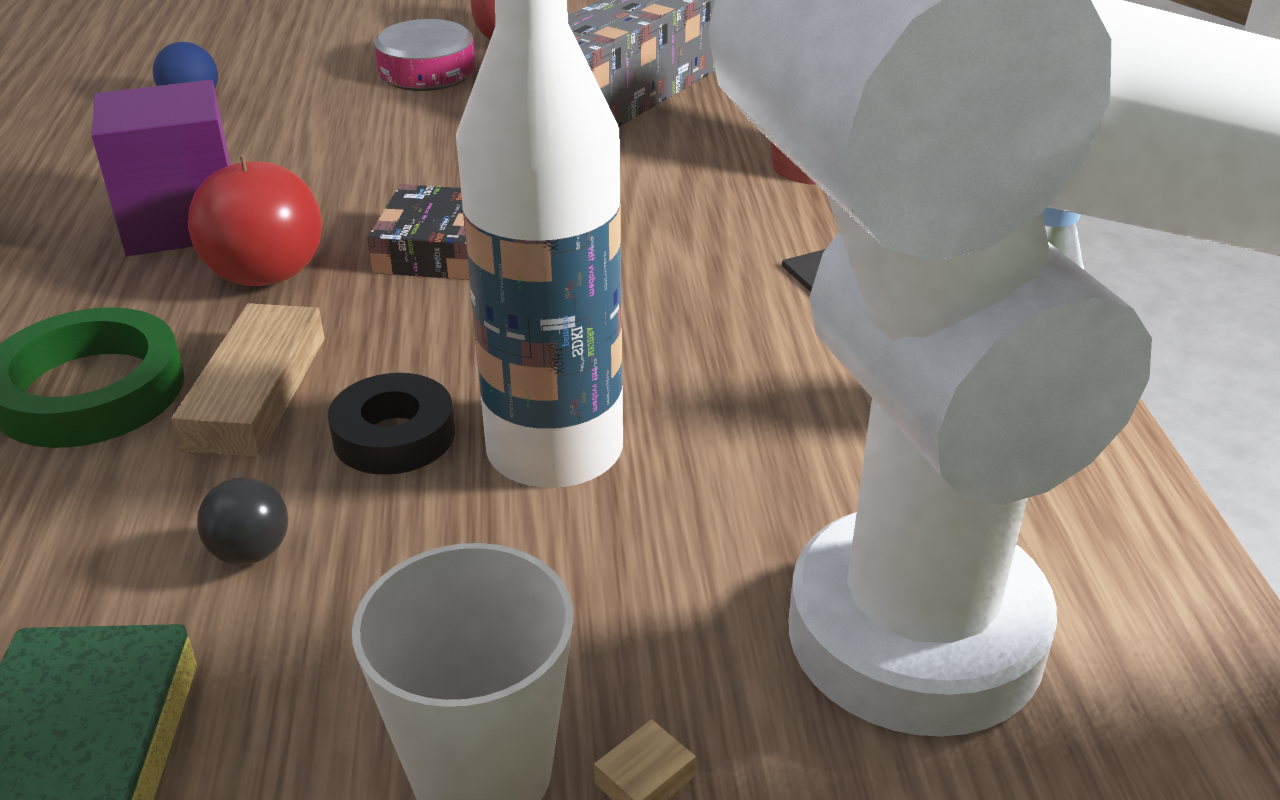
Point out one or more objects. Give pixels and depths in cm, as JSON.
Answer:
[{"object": "block", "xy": [645, 766], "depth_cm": 51.3}, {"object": "box", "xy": [157, 158], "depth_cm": 83.0}]

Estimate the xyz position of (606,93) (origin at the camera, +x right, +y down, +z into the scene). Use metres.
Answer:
(-0.026, -0.242, 0.996)

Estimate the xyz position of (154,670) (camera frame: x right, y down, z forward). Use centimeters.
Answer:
(-20.6, 11.5, 53.6)

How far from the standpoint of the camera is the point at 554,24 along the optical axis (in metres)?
0.546

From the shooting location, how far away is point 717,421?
71.6cm

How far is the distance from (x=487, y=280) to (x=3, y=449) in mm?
305

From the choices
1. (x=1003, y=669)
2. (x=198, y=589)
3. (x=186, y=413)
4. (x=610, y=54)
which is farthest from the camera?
(x=610, y=54)

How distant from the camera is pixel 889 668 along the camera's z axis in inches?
20.68

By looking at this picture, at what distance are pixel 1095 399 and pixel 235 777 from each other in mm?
374

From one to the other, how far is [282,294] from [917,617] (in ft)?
1.591

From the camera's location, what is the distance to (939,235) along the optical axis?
38.2 cm

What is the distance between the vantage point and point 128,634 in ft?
1.811

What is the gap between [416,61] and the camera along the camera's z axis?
106.6 centimetres

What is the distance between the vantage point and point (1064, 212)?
63.1 centimetres

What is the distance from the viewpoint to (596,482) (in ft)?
2.210

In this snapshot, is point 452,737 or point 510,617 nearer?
point 452,737

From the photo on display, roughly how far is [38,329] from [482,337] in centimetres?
30.1
